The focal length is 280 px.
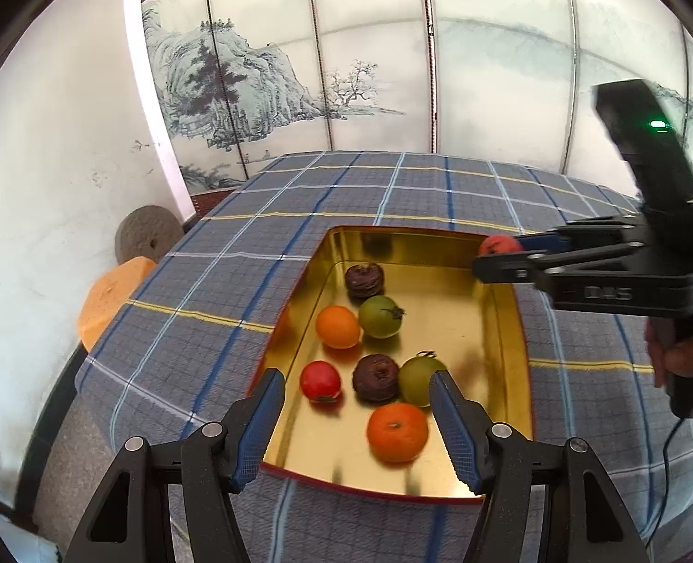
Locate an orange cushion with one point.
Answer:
(110,301)

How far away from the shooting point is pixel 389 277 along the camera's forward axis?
0.296 meters

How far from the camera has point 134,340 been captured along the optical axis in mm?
272

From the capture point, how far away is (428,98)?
2.541 feet

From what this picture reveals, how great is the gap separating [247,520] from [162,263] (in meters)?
0.394

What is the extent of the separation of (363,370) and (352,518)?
0.348 feet

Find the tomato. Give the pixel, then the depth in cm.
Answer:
[495, 245], 18.1 cm

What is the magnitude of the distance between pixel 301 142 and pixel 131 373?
120.3 cm

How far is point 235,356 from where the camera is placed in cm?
24.4

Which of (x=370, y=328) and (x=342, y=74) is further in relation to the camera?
(x=342, y=74)

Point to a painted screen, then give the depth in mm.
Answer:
(400, 70), 760 mm

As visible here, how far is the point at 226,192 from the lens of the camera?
1477 millimetres

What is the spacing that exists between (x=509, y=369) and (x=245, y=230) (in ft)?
1.299

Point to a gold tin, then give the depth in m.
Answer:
(516, 328), 0.182 m

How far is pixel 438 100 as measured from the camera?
0.759 metres

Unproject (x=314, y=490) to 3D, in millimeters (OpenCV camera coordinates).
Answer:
(-23, 138, 151)

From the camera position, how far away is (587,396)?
0.160 meters

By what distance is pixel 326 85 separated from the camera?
38.23 inches

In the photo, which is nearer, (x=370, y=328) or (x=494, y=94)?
(x=370, y=328)

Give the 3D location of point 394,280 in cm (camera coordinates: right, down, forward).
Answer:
(5.0, -0.1, 29.1)

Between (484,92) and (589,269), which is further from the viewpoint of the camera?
(484,92)

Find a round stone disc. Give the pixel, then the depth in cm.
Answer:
[147, 234], 128.3 cm
